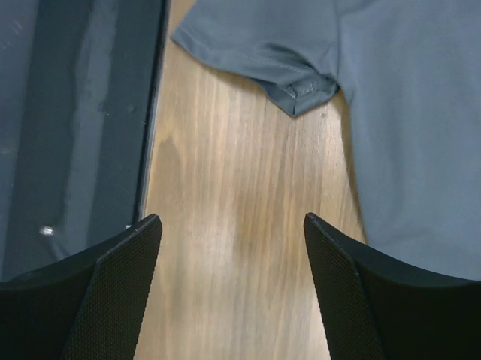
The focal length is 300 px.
the sleeve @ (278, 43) horizontal offset from tool tip: 3.5 centimetres to the right
the sleeve distance to camera: 22.8 centimetres
remaining stroke from the jaw tips to the grey t-shirt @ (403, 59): 12.9 centimetres
left or right from the jaws to the grey t-shirt: right
